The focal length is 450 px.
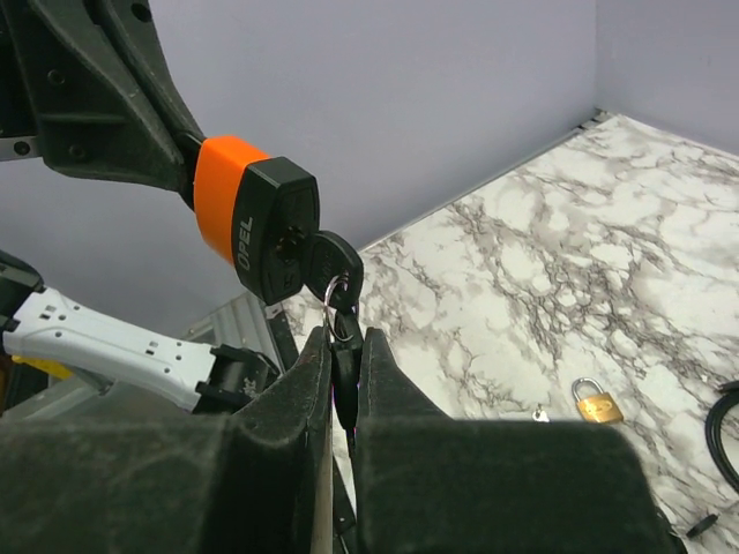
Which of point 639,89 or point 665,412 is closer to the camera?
point 665,412

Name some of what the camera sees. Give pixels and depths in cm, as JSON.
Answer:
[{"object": "black key", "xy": [330, 263], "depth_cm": 13.9}]

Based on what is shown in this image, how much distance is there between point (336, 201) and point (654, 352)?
0.515 metres

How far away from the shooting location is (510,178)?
802mm

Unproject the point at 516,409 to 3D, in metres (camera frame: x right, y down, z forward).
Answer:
(0.165, 0.149, 0.519)

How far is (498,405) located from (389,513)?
21.09 inches

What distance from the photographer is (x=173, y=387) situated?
48.3 cm

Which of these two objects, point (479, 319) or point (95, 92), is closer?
point (95, 92)

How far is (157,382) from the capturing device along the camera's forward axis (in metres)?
0.482

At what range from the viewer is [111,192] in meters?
0.630

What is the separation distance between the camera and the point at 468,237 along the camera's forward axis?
0.737 metres

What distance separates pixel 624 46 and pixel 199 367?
826mm

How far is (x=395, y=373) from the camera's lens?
4.03 inches

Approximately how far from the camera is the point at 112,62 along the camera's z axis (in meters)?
0.170

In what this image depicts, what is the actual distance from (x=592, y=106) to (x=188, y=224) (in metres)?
0.783

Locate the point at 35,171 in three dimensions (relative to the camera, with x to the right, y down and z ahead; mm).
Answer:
(-436, -140, 579)

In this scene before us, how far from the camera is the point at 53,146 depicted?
0.194 metres

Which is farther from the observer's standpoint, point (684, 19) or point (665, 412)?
point (684, 19)
